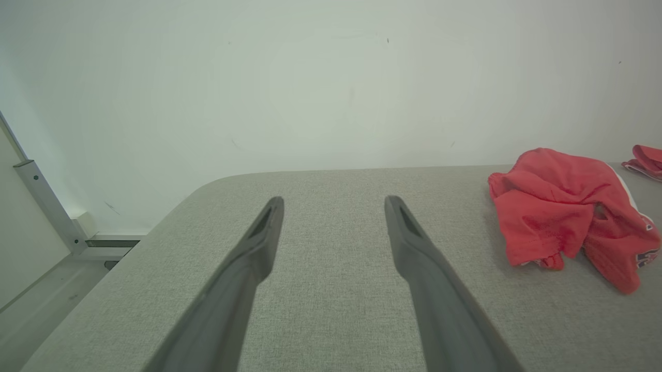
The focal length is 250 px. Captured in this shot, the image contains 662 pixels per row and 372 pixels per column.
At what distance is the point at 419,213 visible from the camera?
352mm

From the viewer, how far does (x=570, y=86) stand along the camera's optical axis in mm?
591

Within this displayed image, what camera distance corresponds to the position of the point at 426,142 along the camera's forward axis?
0.67m

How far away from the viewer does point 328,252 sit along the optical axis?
30.3 cm

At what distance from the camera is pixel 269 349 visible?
219 millimetres

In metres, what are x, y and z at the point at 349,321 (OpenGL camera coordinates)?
(0.018, -0.117, -0.234)

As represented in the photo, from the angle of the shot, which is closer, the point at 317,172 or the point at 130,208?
the point at 317,172

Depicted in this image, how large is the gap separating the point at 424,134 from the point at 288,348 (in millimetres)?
606

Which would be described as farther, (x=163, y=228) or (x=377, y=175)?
(x=377, y=175)

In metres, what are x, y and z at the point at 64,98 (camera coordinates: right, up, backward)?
(-0.730, 0.271, -0.648)

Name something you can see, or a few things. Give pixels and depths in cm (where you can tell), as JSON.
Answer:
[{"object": "garment", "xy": [563, 206], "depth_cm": 25.0}, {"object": "metal rail", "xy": [47, 206]}]

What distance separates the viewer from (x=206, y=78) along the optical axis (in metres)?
0.62

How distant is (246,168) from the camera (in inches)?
28.46

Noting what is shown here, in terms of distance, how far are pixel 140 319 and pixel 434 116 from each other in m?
0.69

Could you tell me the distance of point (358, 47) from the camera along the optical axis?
0.58m

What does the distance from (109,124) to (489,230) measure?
0.93 meters

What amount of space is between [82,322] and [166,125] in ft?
1.86
